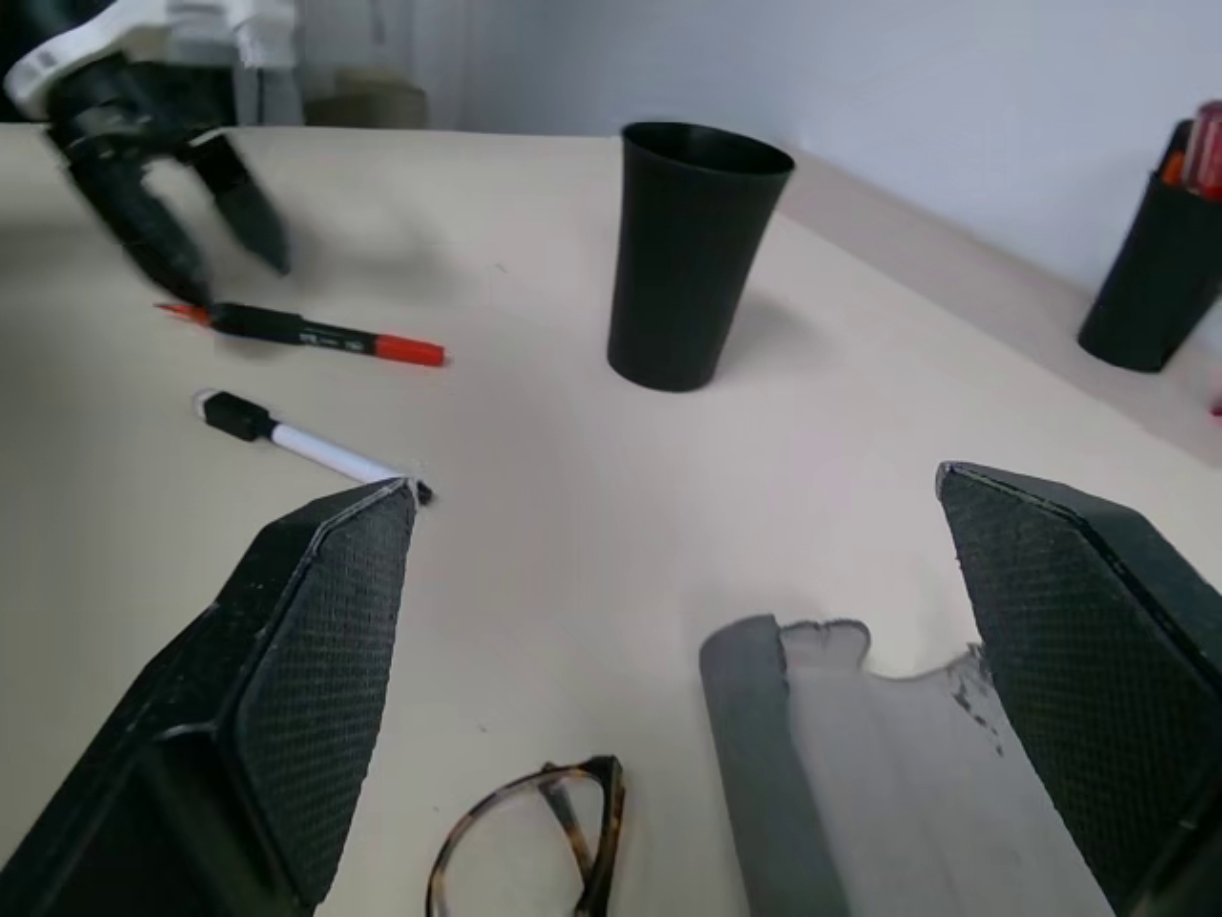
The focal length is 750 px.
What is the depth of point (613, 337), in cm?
38.4
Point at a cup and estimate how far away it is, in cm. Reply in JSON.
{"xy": [692, 256], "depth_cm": 34.0}
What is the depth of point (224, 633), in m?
0.063
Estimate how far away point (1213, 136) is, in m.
0.450
